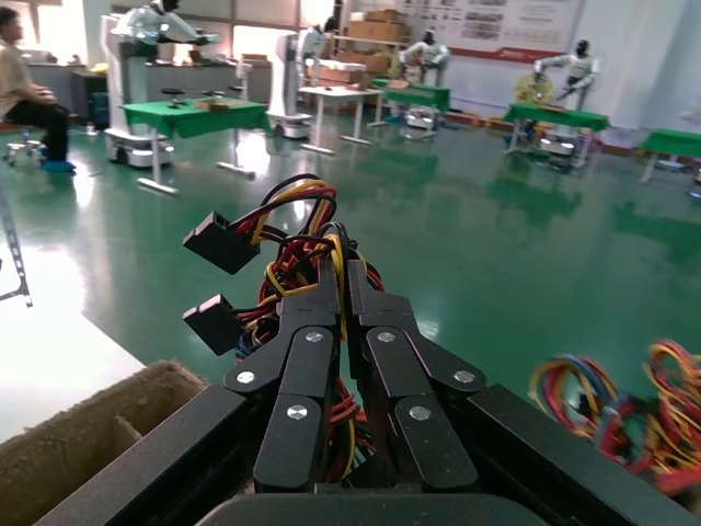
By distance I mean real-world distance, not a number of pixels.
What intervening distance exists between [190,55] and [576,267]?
5571 millimetres

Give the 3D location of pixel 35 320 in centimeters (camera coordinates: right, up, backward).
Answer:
(-74.0, -13.5, -105.5)

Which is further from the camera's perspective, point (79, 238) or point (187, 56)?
point (187, 56)

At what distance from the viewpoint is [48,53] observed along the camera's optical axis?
5.611 metres

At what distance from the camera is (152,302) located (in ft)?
7.982

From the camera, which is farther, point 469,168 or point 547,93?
point 547,93

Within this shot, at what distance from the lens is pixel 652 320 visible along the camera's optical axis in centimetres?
304.0

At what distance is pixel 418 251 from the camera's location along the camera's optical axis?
3.643 metres

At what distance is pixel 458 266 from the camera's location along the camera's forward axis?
3445 mm

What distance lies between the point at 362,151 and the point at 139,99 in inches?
109.25

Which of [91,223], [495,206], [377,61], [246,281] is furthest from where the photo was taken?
[377,61]

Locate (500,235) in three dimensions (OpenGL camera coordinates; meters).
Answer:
(1.217, 0.228, -4.041)

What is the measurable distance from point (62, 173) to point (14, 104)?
0.668 m

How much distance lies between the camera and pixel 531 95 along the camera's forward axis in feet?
24.065

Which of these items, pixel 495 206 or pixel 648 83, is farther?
pixel 648 83

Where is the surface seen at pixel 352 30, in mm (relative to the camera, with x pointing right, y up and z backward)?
(10, 3755, -7746)

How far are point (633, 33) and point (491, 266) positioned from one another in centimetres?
534.8

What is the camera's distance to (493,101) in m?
7.872

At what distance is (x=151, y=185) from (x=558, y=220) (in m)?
3.653

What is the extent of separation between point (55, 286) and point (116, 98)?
2.652 m

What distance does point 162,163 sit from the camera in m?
4.523

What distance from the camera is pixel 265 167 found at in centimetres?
500.7

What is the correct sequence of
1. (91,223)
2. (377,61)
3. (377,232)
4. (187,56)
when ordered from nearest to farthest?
(91,223), (377,232), (187,56), (377,61)
